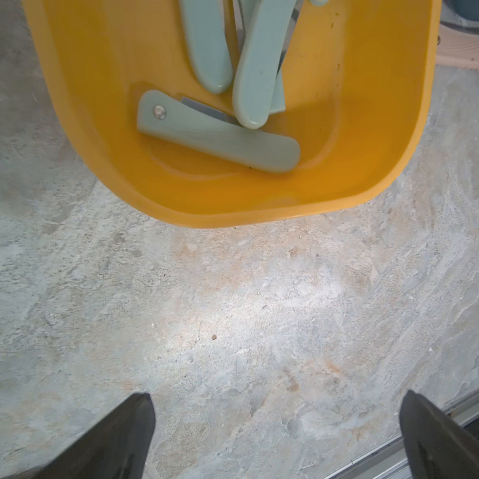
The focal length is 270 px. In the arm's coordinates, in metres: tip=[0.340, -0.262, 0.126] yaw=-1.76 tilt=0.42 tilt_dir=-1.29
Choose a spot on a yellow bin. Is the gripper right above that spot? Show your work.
Yellow bin: at (91, 124)
Going straight down, the gripper lands at: (222, 282)
Gap right in the picture ≈ -0.053 m
Gap up in the picture ≈ 0.090 m
Picture right, in the arm's axes = (cos(yaw), sin(yaw)) = (cos(-1.76), sin(-1.76)) = (-0.188, -0.982)
Picture up, in the arm's axes = (-sin(yaw), cos(yaw)) = (0.982, -0.188)
Move = gap right · picture right + gap up · picture up = -0.053 · (-0.188, -0.982) + 0.090 · (0.982, -0.188) = (0.098, 0.035) m
Target = tip + move = (0.340, -0.262) + (0.098, 0.035) = (0.438, -0.227) m
Distance to move = √(0.098² + 0.035²) = 0.104 m
Lined up (within 0.02 m)? 0.104 ≥ 0.02, so no
